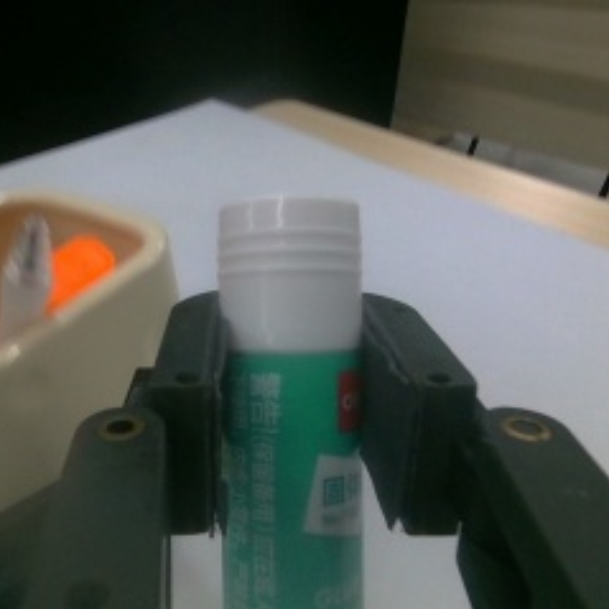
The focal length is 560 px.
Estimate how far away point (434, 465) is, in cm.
7.4
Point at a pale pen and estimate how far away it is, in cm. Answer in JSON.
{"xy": [24, 273], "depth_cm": 12.3}
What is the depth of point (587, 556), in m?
0.05
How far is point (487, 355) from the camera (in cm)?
26.1
